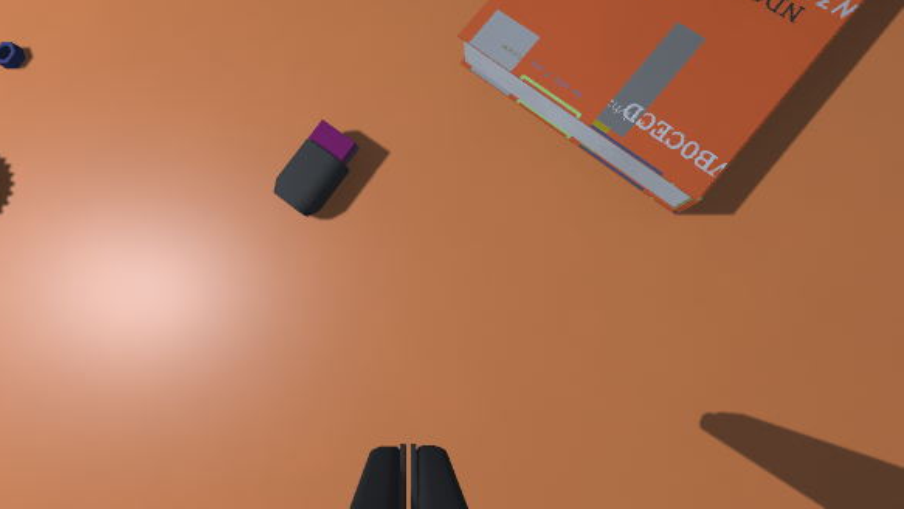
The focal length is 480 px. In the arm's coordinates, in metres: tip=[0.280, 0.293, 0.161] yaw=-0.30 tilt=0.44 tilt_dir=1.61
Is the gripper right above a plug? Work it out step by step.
Plug: pixel (315, 169)
Where the gripper would land: (446, 384)
Error right in the picture ~ -0.056 m
Error up in the picture ~ 0.095 m
Picture right, in the arm's axes = (cos(yaw), sin(yaw)) = (cos(-0.30), sin(-0.30)) = (0.955, -0.296)
Picture up, in the arm's axes = (-sin(yaw), cos(yaw)) = (0.296, 0.955)
Move = error right * picture right + error up * picture up = -0.056 * (0.955, -0.296) + 0.095 * (0.296, 0.955) = (-0.025, 0.107) m
Target = tip + move = (0.280, 0.293) + (-0.025, 0.107) = (0.255, 0.400) m
Distance to move = sqrt((-0.025)**2 + 0.107**2) = 0.110 m
Lined up (within 0.02 m)? 0.110 >= 0.02, so no
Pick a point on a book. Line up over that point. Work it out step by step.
Book: pixel (658, 53)
Where the gripper would land: (446, 384)
Error right in the picture ~ 0.092 m
Error up in the picture ~ 0.133 m
Picture right, in the arm's axes = (cos(yaw), sin(yaw)) = (cos(-0.30), sin(-0.30)) = (0.955, -0.296)
Picture up, in the arm's axes = (-sin(yaw), cos(yaw)) = (0.296, 0.955)
Move = error right * picture right + error up * picture up = 0.092 * (0.955, -0.296) + 0.133 * (0.296, 0.955) = (0.127, 0.100) m
Target = tip + move = (0.280, 0.293) + (0.127, 0.100) = (0.407, 0.393) m
Distance to move = sqrt(0.127**2 + 0.100**2) = 0.162 m
Lined up before the move (within 0.02 m)? 0.162 >= 0.02, so no
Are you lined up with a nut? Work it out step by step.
Nut: pixel (8, 55)
Where the gripper would land: (446, 384)
Error right in the picture ~ -0.249 m
Error up in the picture ~ 0.179 m
Picture right, in the arm's axes = (cos(yaw), sin(yaw)) = (cos(-0.30), sin(-0.30)) = (0.955, -0.296)
Picture up, in the arm's axes = (-sin(yaw), cos(yaw)) = (0.296, 0.955)
Move = error right * picture right + error up * picture up = -0.249 * (0.955, -0.296) + 0.179 * (0.296, 0.955) = (-0.185, 0.245) m
Target = tip + move = (0.280, 0.293) + (-0.185, 0.245) = (0.095, 0.538) m
Distance to move = sqrt((-0.185)**2 + 0.245**2) = 0.307 m
Lined up (within 0.02 m)? 0.307 >= 0.02, so no
